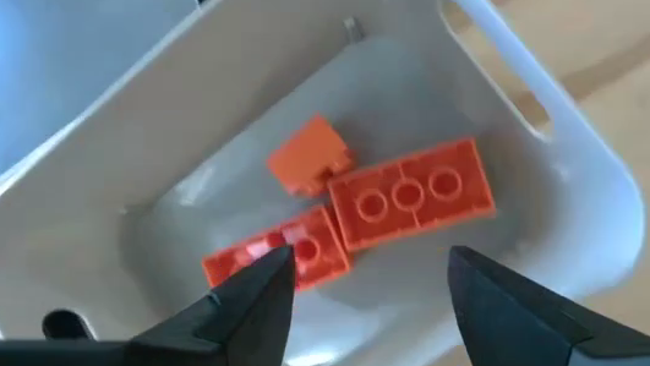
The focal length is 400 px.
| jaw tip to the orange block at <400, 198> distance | 0.066 meters |
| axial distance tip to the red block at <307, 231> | 0.065 meters |
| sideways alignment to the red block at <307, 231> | left 0.026 meters |
